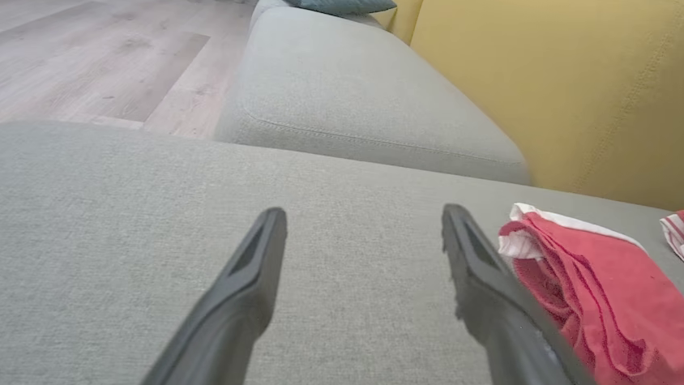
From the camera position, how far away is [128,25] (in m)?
2.045

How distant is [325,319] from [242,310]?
17.7 centimetres

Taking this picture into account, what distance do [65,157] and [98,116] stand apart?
0.973 m

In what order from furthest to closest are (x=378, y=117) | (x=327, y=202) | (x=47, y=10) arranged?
(x=47, y=10) > (x=378, y=117) > (x=327, y=202)

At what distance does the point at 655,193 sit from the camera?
68.3 centimetres

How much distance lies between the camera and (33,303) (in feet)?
0.715

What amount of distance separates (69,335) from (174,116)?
119.0cm

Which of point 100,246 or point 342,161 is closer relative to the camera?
point 100,246

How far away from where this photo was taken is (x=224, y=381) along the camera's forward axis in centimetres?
6.6

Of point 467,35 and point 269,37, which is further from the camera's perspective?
point 467,35

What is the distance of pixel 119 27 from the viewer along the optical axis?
1985 mm

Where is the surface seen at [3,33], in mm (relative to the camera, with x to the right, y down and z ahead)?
(-1336, -628, 1557)

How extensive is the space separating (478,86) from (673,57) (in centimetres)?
48.2

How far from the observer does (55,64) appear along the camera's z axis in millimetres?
1421

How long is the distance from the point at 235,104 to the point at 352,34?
2.287ft

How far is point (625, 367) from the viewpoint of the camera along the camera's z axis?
7.34 inches

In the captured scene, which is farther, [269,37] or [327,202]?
[269,37]

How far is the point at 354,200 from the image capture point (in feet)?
1.212

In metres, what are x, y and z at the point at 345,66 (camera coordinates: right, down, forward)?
(0.008, -0.271, 0.844)

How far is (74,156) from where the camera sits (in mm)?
352

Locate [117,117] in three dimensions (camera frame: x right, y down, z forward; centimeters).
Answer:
(-66.5, -22.2, 119.4)

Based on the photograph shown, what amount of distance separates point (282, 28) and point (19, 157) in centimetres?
84.7

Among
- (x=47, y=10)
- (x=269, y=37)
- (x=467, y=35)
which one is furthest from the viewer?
(x=47, y=10)
